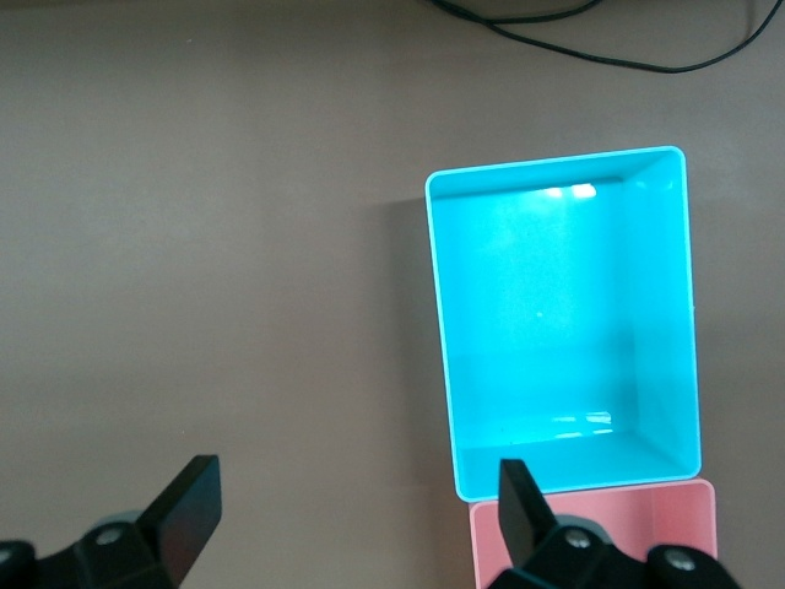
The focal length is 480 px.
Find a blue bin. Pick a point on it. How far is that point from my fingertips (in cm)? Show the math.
Where the fingertips would meet: pixel (364, 469), depth ≈ 16.4 cm
Blue bin: pixel (562, 254), depth ≈ 53.4 cm
Ahead = object depth - fingertip depth = 53.4 - 16.4 = 37.0 cm
Right of the fingertips ≈ 19.8 cm
Down from the fingertips ≈ -10.7 cm
Distance = sqrt(ahead^2 + right^2 + down^2) = sqrt(37.0^2 + 19.8^2 + (-10.7)^2) = 43.3 cm
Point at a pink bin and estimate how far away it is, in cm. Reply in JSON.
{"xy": [642, 515], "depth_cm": 55.8}
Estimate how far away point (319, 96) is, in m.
0.528
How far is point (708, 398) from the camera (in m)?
0.553
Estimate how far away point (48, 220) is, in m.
0.542
